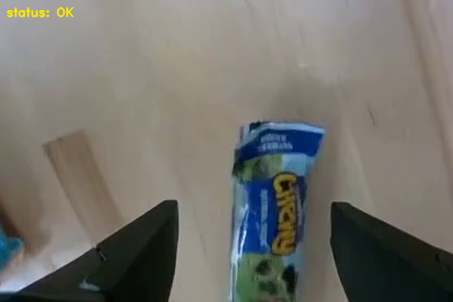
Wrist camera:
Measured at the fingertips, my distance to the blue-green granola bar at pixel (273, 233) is 3.0 cm.
